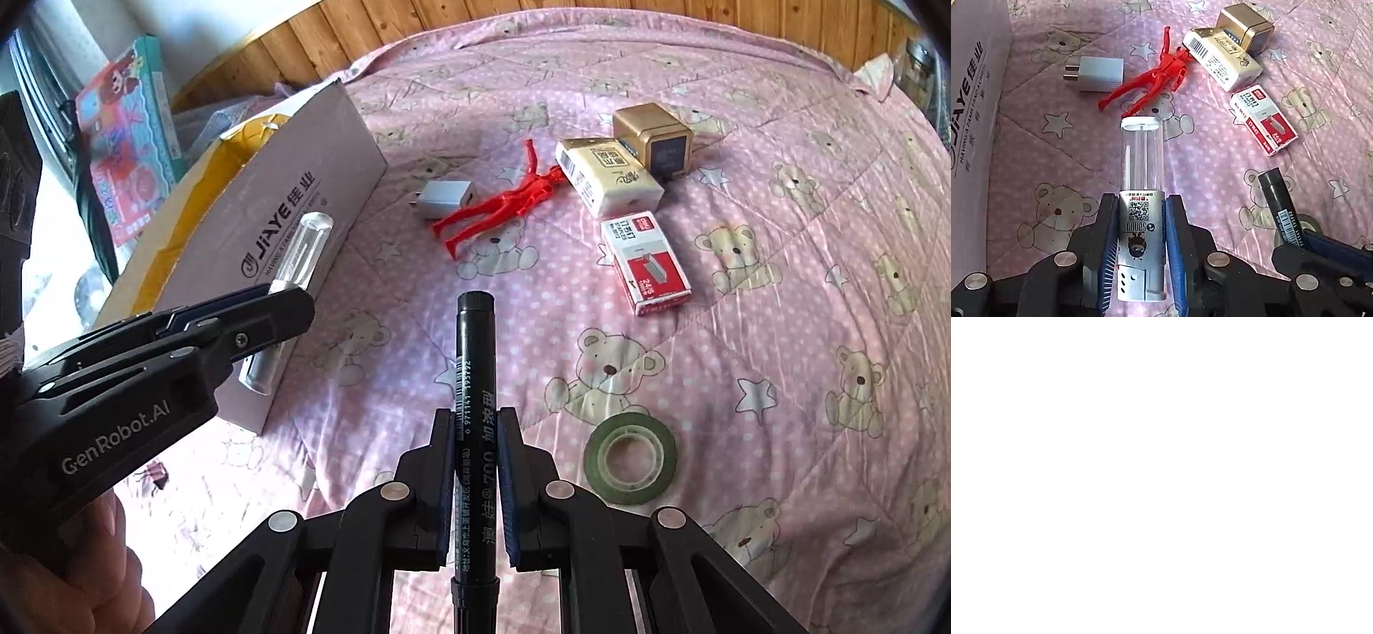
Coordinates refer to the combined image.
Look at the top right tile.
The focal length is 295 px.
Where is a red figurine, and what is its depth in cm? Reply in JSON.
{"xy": [1151, 84], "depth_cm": 28.8}
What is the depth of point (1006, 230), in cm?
19.7
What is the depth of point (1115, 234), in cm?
10.8
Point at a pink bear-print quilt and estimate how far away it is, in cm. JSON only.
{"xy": [1356, 70], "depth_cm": 36.0}
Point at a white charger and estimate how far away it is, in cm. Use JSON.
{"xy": [1095, 76], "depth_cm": 26.5}
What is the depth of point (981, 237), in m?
0.182
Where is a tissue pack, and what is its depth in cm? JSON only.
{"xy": [1222, 58], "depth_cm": 27.9}
